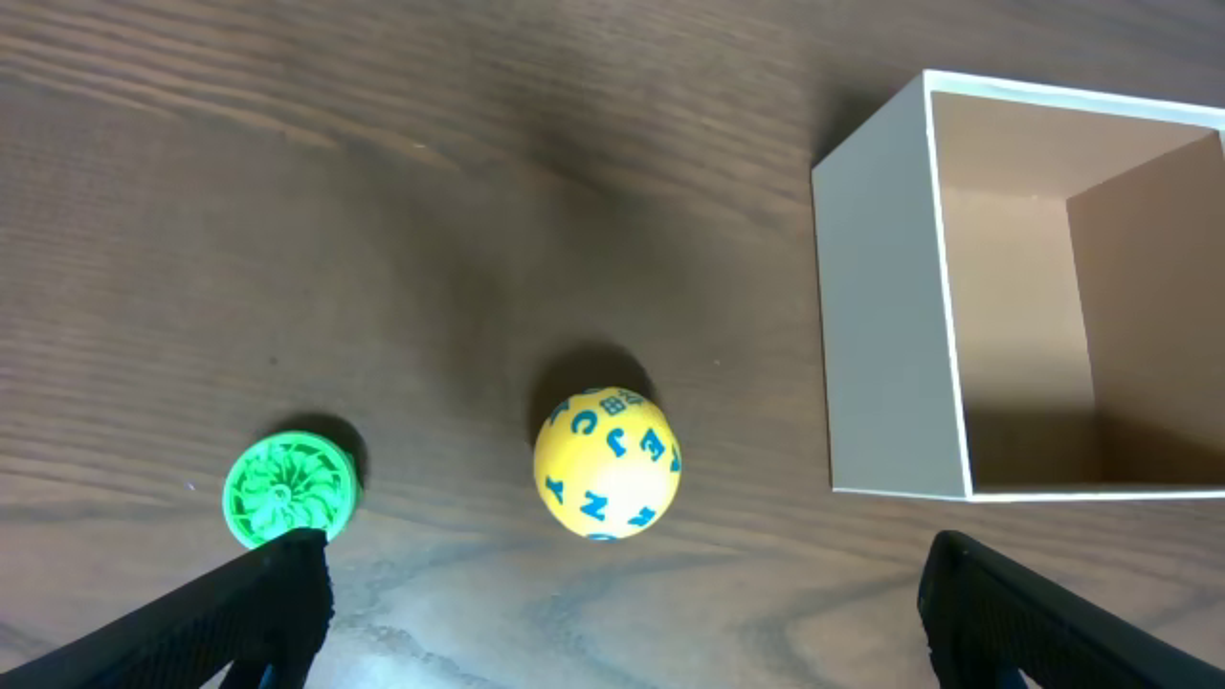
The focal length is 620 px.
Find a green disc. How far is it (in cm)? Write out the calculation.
Position in the image: (289, 485)
Edges: (223, 494), (358, 481)
Size in the image = sqrt((358 - 223)^2 + (494 - 481)^2) = 136 px
Actual size: about 5.4 cm
Depth = focal length * actual size / size in the image = 620 * 5.4 / 136 = 24.6 cm
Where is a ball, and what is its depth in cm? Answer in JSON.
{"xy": [607, 466], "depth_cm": 25.1}
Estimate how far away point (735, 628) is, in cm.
31.2
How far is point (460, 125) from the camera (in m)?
0.331
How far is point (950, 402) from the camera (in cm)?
24.6
